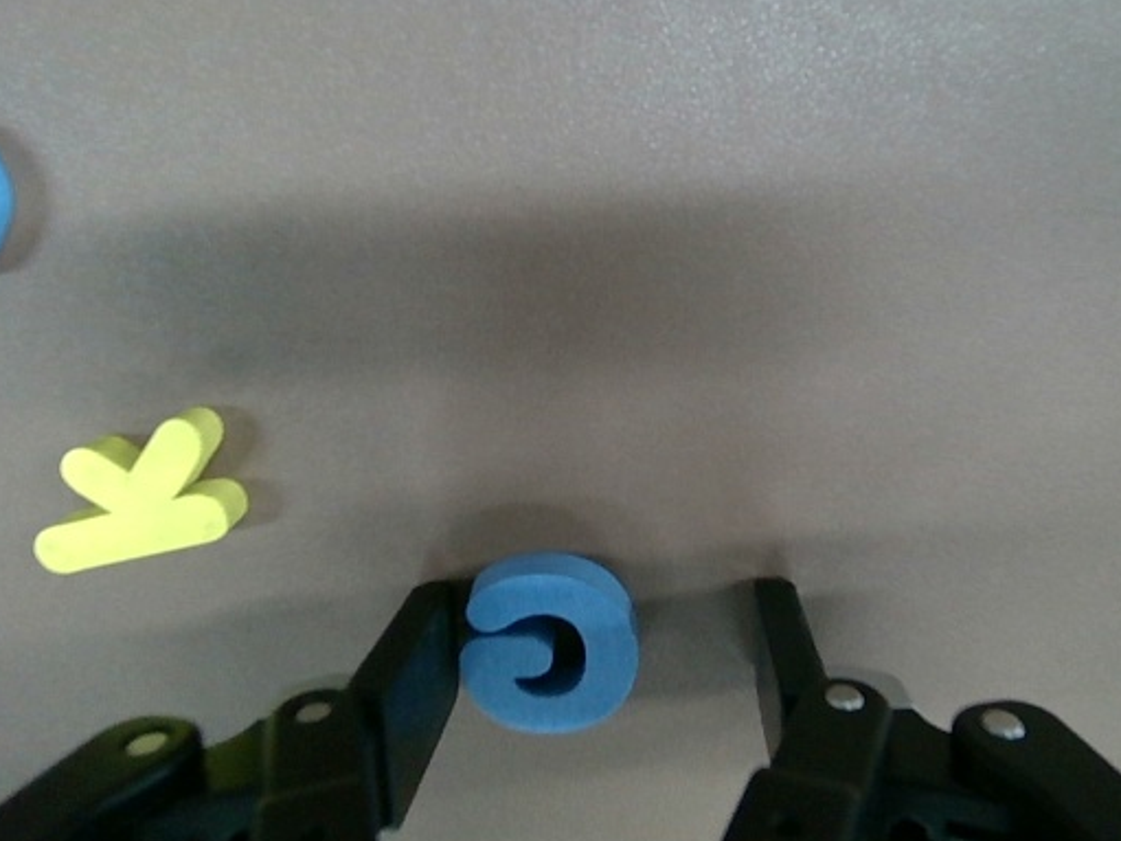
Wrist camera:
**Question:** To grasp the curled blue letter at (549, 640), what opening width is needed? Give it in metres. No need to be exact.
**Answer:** 0.03 m.

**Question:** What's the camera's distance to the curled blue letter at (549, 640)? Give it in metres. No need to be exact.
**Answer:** 0.15 m.

